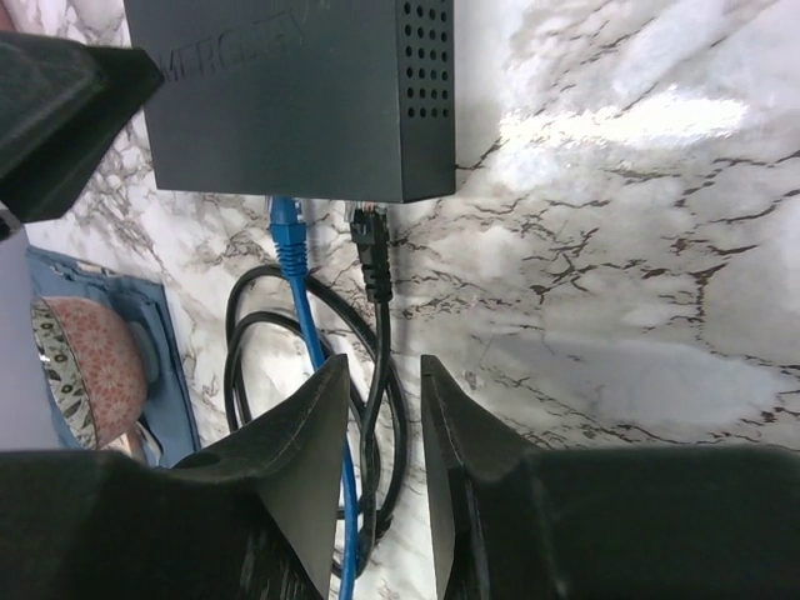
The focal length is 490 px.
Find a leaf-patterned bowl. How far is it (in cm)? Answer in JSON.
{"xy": [90, 356], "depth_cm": 30.5}
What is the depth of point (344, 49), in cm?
13.4
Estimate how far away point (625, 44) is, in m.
0.11
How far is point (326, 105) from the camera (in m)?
0.14
